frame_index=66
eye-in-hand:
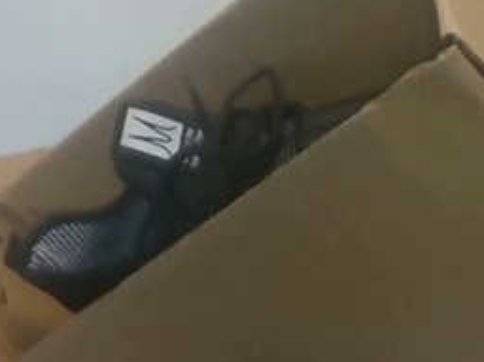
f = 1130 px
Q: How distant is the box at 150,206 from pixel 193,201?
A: 29 mm.
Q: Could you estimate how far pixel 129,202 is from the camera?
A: 604 mm.
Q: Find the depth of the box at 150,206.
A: 564 mm.
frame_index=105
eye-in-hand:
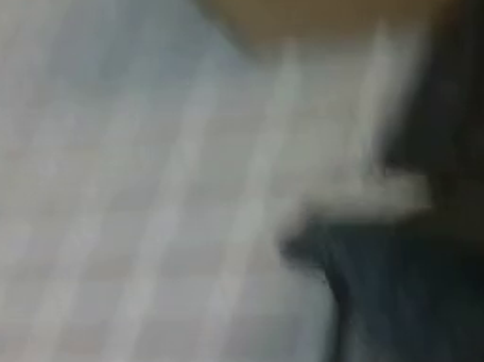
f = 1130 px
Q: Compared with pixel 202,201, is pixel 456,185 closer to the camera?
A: Yes.
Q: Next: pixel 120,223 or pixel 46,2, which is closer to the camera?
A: Pixel 120,223.
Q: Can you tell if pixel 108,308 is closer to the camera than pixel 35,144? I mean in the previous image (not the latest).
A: Yes.
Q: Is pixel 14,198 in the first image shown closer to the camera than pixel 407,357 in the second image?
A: No.
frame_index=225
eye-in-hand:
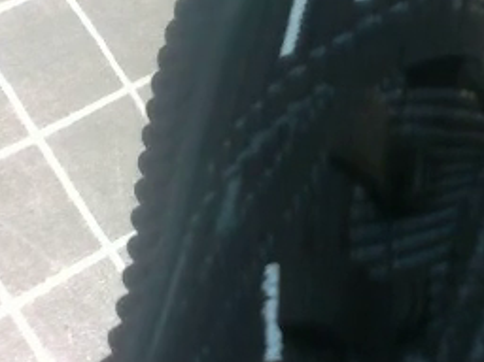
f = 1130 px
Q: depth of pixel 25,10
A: 422 mm.
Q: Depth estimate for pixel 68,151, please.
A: 410 mm.
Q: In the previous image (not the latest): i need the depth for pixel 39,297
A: 542 mm.
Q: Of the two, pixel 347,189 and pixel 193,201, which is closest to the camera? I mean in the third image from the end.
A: Pixel 347,189.
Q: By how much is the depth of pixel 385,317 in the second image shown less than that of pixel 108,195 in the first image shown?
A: 286 mm.
